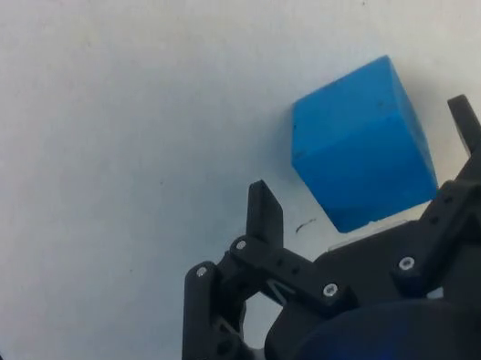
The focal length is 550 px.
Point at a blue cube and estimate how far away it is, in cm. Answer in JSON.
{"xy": [360, 146], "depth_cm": 22.7}
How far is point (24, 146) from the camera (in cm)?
29.8
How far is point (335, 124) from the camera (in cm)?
23.7
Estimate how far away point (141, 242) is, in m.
0.343
